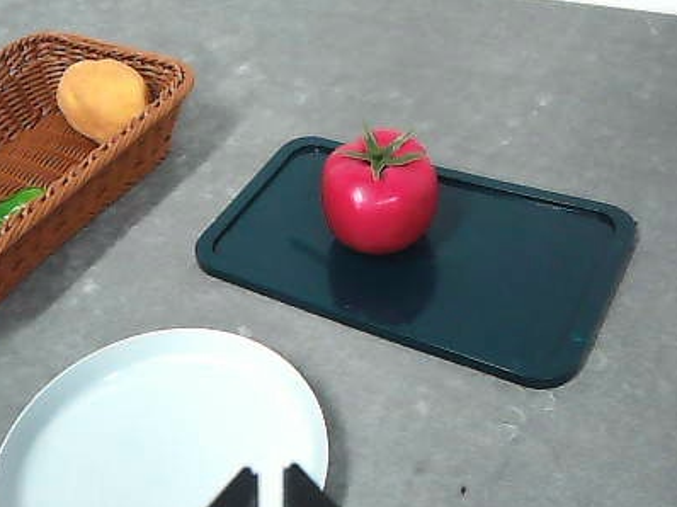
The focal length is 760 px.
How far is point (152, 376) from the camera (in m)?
0.467
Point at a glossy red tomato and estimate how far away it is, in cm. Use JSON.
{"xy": [380, 194], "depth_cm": 46.6}
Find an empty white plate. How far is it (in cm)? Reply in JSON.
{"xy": [155, 465], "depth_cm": 42.7}
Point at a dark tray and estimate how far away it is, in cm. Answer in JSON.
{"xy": [507, 293], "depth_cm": 47.9}
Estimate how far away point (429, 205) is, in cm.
48.1
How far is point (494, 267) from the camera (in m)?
0.495
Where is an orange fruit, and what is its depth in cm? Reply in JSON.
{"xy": [104, 96], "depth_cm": 58.5}
